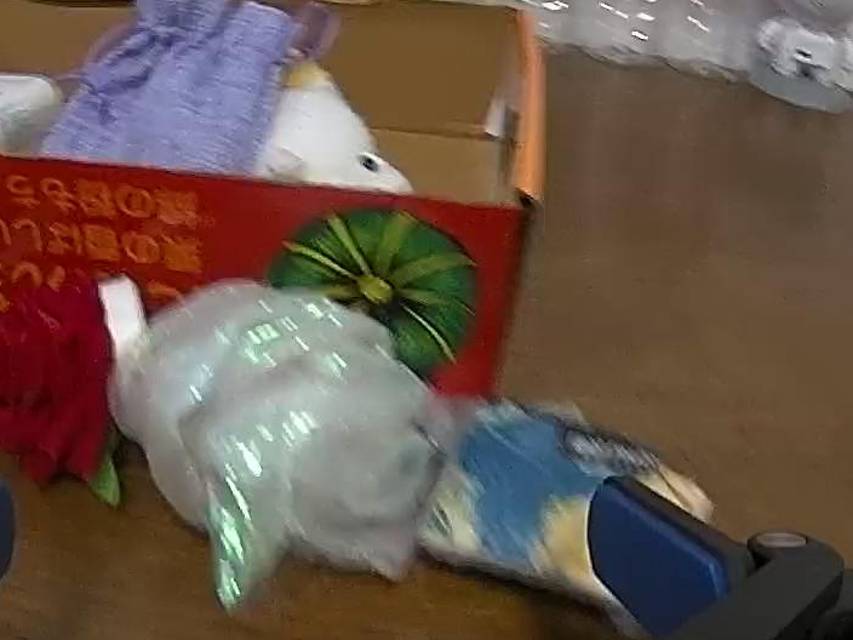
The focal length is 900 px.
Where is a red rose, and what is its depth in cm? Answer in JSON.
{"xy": [49, 384], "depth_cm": 22.1}
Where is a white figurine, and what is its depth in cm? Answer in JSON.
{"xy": [818, 15], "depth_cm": 53.6}
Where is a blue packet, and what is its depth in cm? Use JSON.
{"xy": [545, 493], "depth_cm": 20.1}
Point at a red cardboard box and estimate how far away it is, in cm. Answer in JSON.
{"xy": [85, 233], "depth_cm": 25.7}
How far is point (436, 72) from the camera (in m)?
0.439
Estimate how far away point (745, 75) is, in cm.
59.2
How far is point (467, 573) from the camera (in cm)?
21.0
